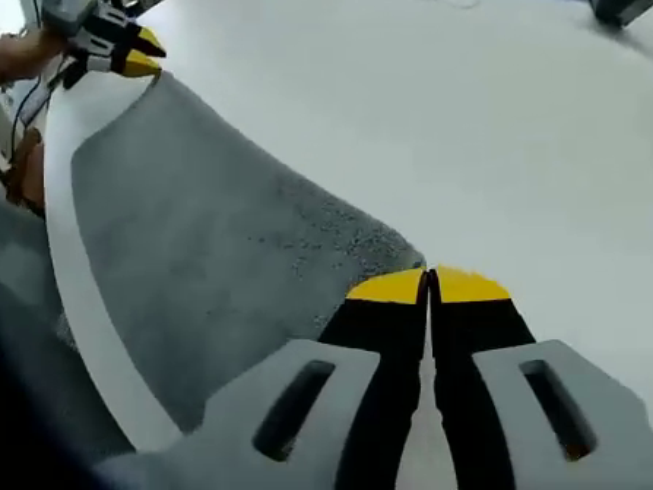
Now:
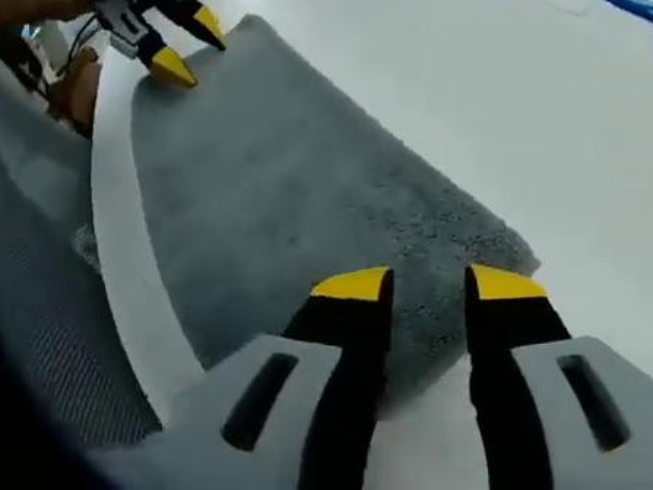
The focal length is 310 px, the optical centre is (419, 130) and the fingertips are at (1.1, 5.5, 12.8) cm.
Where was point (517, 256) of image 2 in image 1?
[394, 253]
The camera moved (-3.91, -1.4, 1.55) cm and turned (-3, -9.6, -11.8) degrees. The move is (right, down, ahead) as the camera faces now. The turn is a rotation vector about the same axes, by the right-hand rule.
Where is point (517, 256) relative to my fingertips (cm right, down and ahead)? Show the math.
Match in image 1: (394, 253)
Lens distortion: too large to triangulate
Estimated depth ≈ 15.6 cm
Right of the camera ≈ 5.5 cm
Down from the camera ≈ 7.0 cm
From the fingertips = (right, down, depth) − fingertips = (5.5, 7.0, 15.6) − (1.1, 5.5, 12.8) = (4.4, 1.5, 2.8) cm
Between the fingers? no
